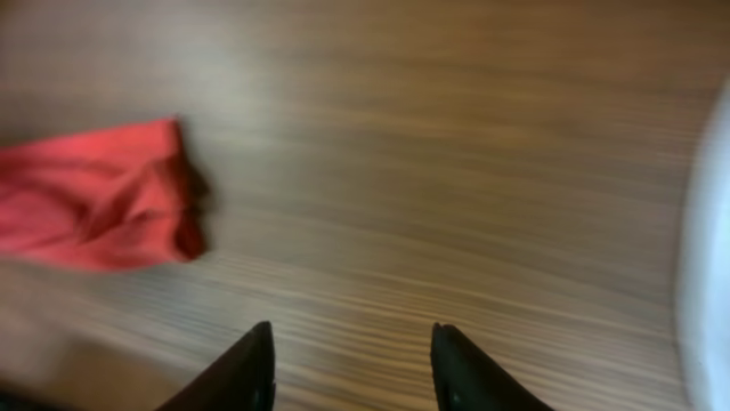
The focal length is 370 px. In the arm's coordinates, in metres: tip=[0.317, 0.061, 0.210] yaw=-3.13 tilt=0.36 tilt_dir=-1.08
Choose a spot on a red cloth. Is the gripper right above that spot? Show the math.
Red cloth: pixel (95, 199)
Going straight down, the gripper lands at: (408, 217)
Gap right in the image ≈ -0.306 m
Gap up in the image ≈ 0.010 m
Image right, in the arm's axes = (cos(yaw), sin(yaw)) = (cos(-3.13), sin(-3.13)) = (-1.000, -0.012)
Image up, in the arm's axes = (-sin(yaw), cos(yaw)) = (0.012, -1.000)
Move = gap right × image right + gap up × image up = -0.306 × (-1.000, -0.012) + 0.010 × (0.012, -1.000) = (0.306, -0.006) m
New position = tip + move = (0.317, 0.061) + (0.306, -0.006) = (0.623, 0.055) m
Distance to move = √(0.306² + (-0.006)²) = 0.306 m
Lined up (within 0.02 m)? 0.306 ≥ 0.02, so no
